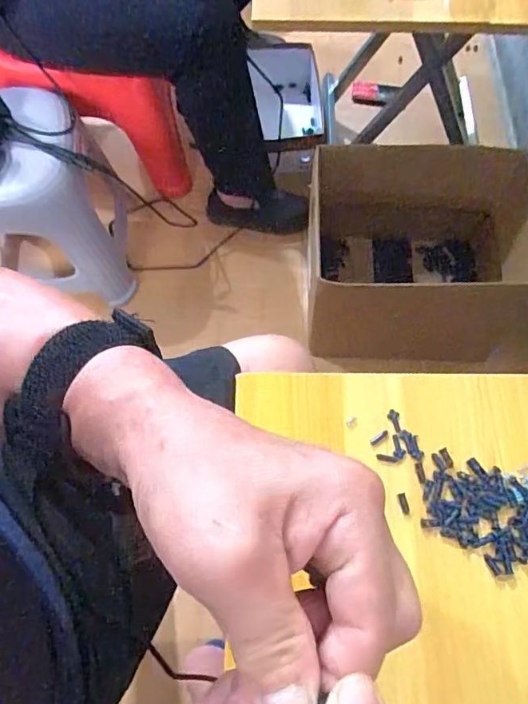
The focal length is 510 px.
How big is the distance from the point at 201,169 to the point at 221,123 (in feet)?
0.433

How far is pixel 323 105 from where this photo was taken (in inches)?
51.06

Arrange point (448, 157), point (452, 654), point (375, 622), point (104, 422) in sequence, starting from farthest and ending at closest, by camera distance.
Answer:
point (448, 157) → point (452, 654) → point (104, 422) → point (375, 622)

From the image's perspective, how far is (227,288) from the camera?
1.077m

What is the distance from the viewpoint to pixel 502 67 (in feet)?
3.836

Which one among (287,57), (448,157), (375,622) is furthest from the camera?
(287,57)

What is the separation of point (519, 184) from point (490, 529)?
73.9 centimetres

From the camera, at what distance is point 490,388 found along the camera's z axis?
0.438m

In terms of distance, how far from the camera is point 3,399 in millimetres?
224

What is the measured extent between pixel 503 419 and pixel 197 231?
838 millimetres

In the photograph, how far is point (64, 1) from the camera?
33.89 inches

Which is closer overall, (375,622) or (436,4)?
(375,622)

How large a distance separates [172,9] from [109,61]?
0.185m

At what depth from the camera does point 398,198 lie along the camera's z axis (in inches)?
39.48

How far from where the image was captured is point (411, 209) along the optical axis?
1019 millimetres

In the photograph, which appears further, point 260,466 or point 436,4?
point 436,4

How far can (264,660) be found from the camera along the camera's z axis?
14.9 centimetres

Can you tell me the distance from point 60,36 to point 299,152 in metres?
0.494

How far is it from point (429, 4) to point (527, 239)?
14.96 inches

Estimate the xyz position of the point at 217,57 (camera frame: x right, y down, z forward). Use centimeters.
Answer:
(-7.6, -50.0, 89.6)

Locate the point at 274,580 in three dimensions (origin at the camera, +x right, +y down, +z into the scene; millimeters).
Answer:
(4, 70, 154)

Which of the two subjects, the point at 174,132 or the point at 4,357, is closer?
the point at 4,357

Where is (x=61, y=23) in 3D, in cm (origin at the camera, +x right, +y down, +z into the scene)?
(-33.9, -55.1, 90.1)
